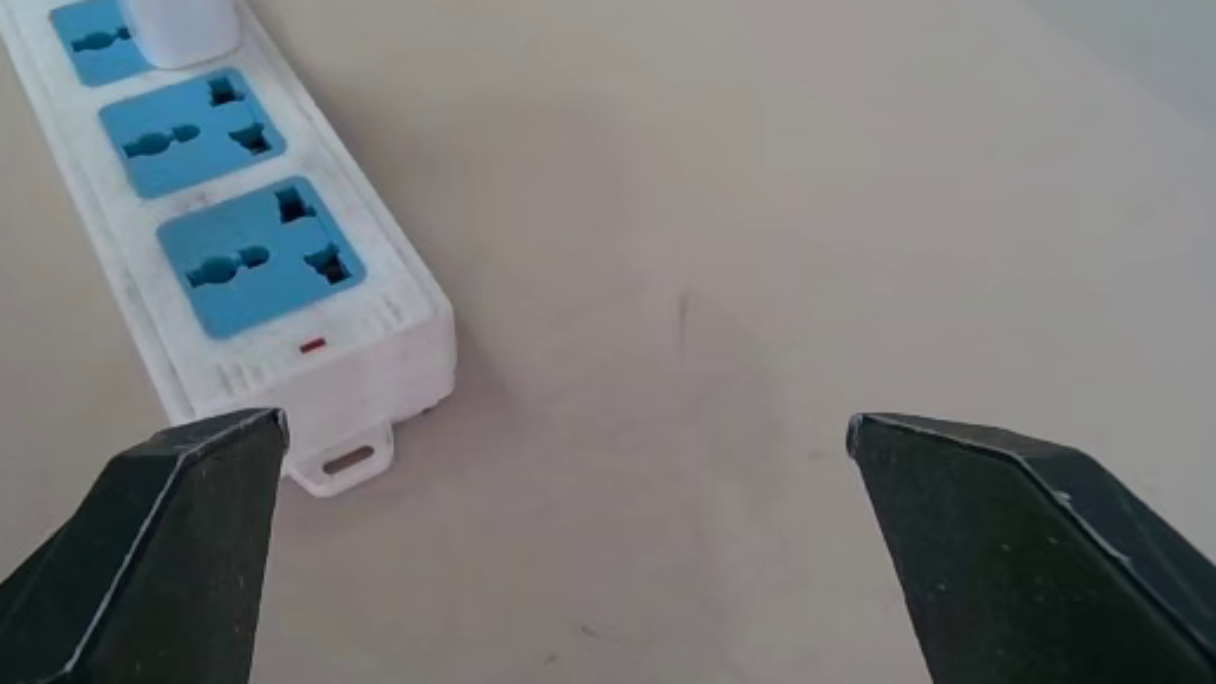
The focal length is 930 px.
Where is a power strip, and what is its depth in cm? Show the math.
Pixel: (267, 284)
Edges: (95, 246), (331, 128)
Apparent span = √((331 − 95)² + (246 − 128)²) = 264 px
Physical span ≈ 5.8 cm
Distance = focal length × physical span / apparent span = 930 × 5.8 / 264 = 20.4 cm
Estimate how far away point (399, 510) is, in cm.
19.4
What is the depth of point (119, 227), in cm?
19.1
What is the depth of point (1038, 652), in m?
0.073
